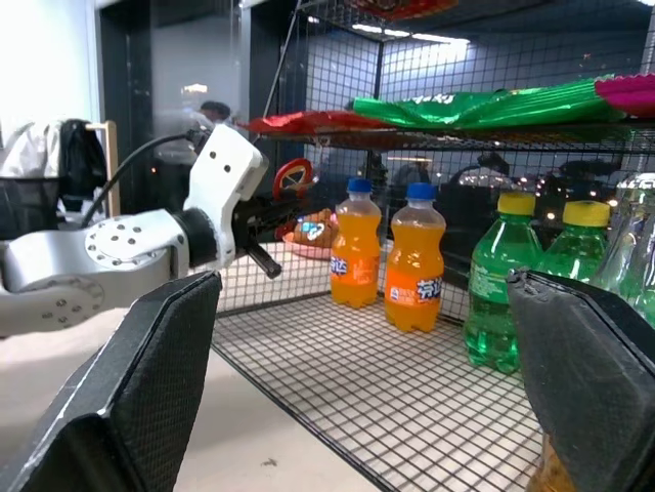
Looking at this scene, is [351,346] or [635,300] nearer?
[635,300]

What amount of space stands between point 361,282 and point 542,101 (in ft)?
1.026

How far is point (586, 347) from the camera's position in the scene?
6.8cm

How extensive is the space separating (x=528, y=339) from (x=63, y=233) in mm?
291

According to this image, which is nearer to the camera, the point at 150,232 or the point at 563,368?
the point at 563,368

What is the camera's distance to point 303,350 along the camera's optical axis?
1.250ft

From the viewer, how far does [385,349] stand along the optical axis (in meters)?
0.394

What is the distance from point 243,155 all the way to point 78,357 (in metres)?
0.225

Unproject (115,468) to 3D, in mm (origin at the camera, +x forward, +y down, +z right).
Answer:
(58, 32, -30)

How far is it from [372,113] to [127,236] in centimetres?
19.1

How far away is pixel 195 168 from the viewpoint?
12.89 inches

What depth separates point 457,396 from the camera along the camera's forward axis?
0.319 m

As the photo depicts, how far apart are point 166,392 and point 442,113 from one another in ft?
0.743

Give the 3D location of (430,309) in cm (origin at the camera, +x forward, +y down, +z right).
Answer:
(41.5, 6.5, 11.1)

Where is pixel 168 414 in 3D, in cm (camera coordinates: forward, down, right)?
(6.9, 2.9, -2.7)

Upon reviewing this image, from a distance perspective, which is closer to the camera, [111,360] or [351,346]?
[111,360]

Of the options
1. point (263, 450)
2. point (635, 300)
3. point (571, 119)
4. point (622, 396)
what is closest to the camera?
point (622, 396)

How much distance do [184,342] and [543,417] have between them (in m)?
0.074

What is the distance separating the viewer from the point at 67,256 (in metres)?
0.260

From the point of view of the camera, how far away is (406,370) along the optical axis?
355 mm

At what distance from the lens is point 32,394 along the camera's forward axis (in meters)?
0.286

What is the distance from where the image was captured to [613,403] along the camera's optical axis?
6.2 cm

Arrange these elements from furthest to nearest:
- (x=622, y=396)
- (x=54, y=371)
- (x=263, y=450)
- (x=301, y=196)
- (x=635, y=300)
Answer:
(x=301, y=196)
(x=54, y=371)
(x=263, y=450)
(x=635, y=300)
(x=622, y=396)
